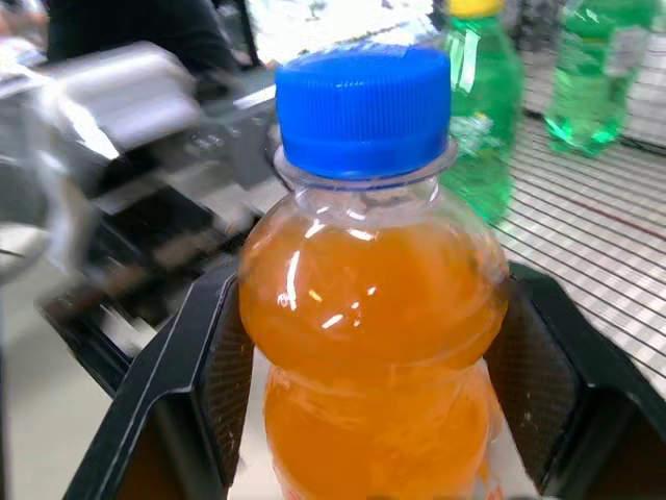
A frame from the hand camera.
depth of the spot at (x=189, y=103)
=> 0.134 m, roughly.
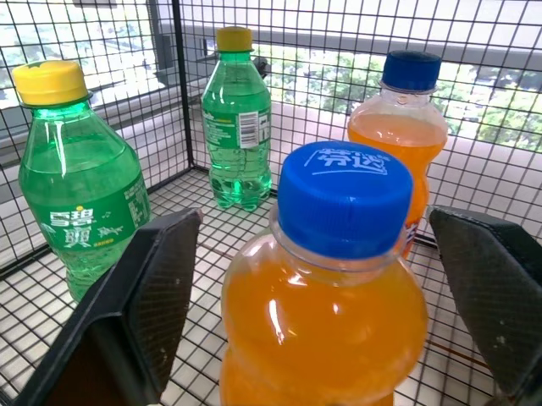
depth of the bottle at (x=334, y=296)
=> 0.082 m, roughly.
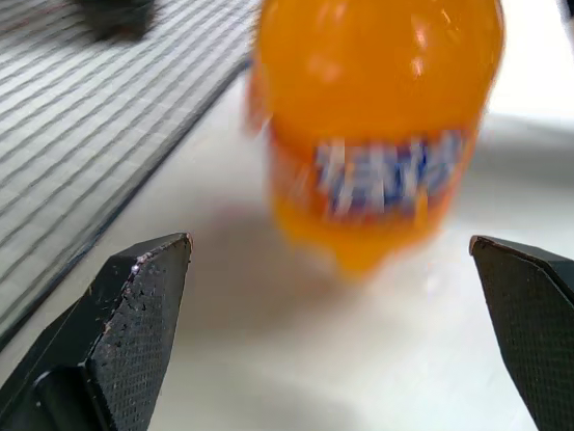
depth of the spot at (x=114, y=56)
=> 0.253 m, roughly.
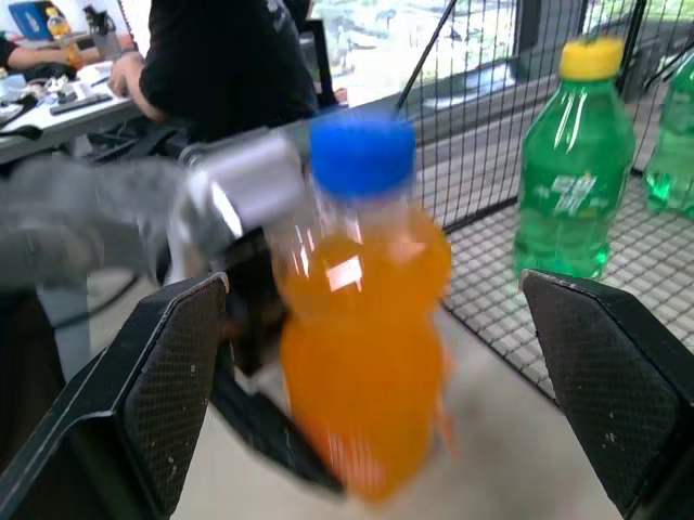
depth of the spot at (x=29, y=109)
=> 1.212 m, roughly.
